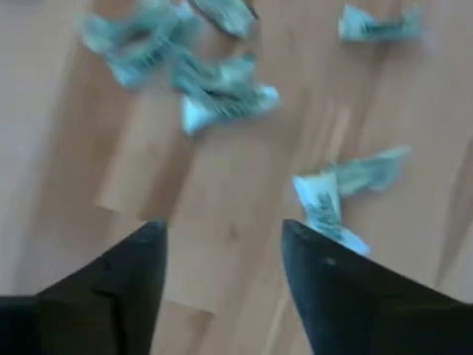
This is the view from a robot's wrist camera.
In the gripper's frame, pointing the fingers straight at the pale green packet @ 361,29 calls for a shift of 9.4 centimetres right and 7.8 centimetres up.
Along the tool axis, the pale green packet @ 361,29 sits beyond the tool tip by 13.2 centimetres.
